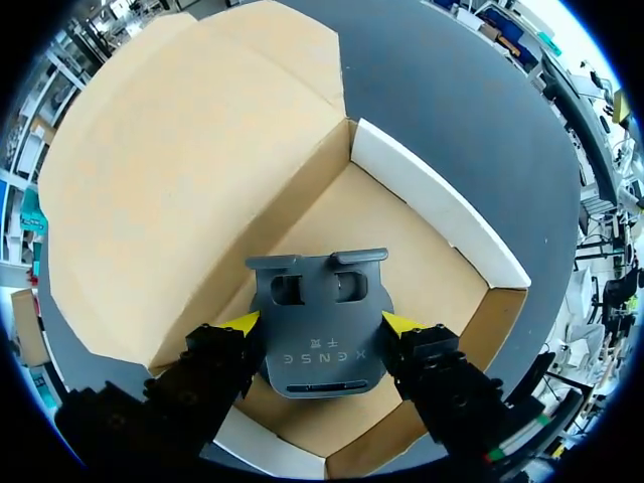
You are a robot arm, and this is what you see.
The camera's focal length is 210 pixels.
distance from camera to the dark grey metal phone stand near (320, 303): 87 mm
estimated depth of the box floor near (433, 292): 116 mm
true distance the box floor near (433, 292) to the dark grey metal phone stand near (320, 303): 76 mm
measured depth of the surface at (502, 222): 125 mm
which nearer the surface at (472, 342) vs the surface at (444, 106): the surface at (472, 342)
